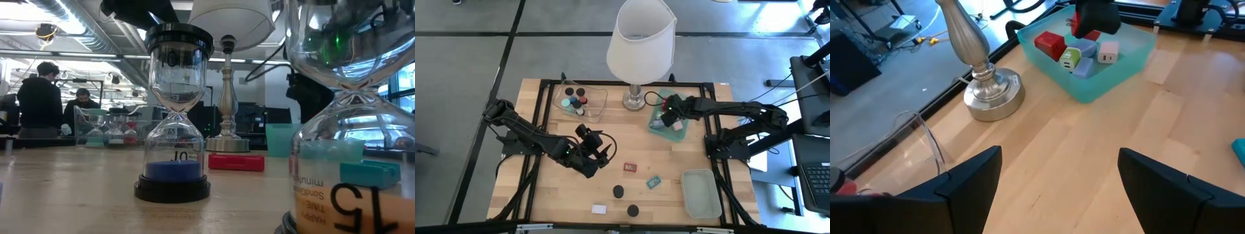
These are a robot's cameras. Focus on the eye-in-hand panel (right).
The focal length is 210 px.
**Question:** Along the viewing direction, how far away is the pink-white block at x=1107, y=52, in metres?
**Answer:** 0.452 m

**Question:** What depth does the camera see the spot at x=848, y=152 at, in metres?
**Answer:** 1.671 m

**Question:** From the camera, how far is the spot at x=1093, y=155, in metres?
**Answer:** 0.338 m

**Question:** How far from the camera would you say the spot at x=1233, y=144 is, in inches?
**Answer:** 11.8 in

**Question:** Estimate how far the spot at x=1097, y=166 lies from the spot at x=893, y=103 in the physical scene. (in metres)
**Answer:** 2.218 m

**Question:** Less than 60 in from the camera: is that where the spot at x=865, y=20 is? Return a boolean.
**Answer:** false

